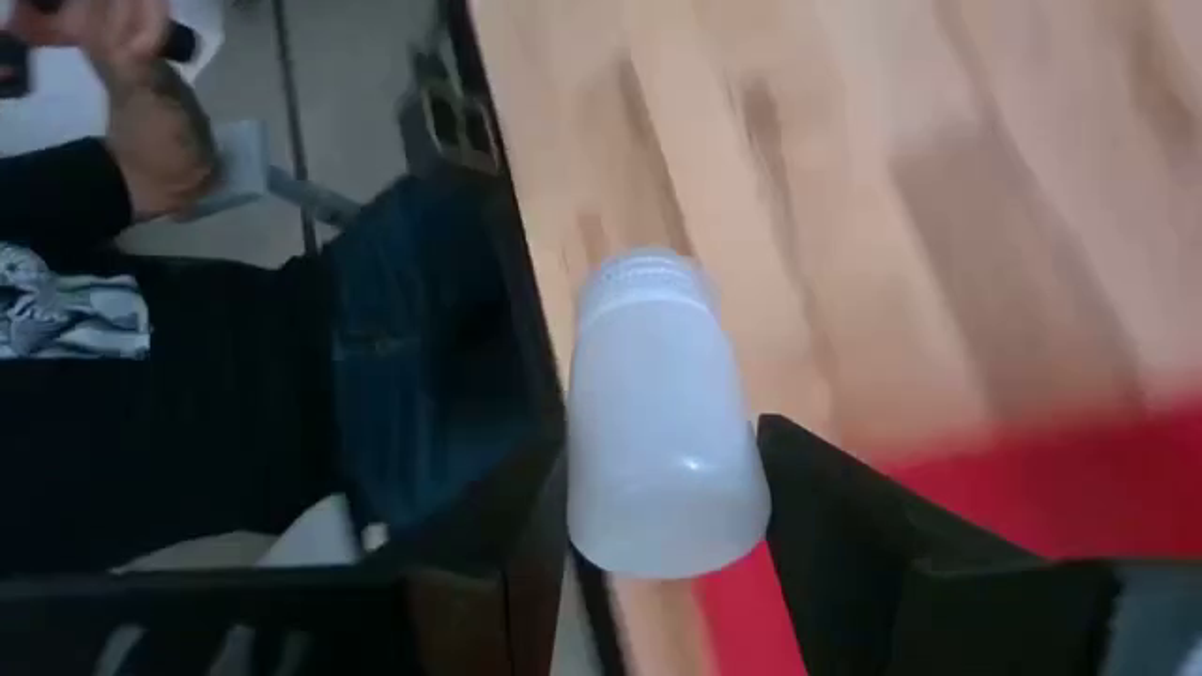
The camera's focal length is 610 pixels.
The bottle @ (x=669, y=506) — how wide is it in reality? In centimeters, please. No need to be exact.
3
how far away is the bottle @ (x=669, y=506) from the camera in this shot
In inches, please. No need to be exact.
4
